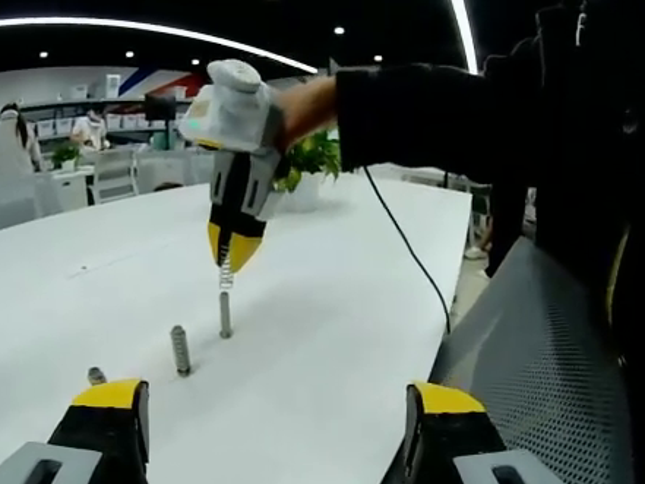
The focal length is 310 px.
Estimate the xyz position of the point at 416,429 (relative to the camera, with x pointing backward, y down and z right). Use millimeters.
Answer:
(-81, 57, 31)

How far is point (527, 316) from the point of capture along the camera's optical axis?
0.225m

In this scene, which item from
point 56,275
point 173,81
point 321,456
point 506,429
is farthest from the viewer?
point 173,81

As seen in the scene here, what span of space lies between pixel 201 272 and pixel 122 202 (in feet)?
2.506

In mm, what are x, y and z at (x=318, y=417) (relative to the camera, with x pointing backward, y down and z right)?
(-249, 159, 0)

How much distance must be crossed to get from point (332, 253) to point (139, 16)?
427.7 centimetres

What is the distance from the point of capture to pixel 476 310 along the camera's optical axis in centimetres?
34.3

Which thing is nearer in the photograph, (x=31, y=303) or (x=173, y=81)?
(x=31, y=303)

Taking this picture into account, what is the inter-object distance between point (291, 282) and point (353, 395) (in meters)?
0.255

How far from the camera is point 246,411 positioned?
246mm

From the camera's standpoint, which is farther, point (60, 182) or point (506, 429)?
point (60, 182)

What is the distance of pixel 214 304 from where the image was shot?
416 millimetres

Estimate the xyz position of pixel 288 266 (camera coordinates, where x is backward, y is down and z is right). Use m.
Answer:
(-0.566, 0.046, -0.062)

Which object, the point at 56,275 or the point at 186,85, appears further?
the point at 186,85

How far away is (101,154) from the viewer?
2.383 meters

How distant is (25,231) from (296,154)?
2.917 ft

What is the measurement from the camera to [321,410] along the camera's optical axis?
0.258 meters

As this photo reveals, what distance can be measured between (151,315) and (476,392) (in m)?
0.399

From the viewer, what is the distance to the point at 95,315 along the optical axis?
1.115 feet

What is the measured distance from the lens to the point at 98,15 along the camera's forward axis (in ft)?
7.027

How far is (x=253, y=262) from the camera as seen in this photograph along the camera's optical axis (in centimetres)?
57.0

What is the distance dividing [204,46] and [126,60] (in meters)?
1.531

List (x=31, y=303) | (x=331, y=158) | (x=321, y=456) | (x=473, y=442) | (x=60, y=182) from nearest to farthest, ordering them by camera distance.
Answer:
1. (x=473, y=442)
2. (x=321, y=456)
3. (x=31, y=303)
4. (x=331, y=158)
5. (x=60, y=182)
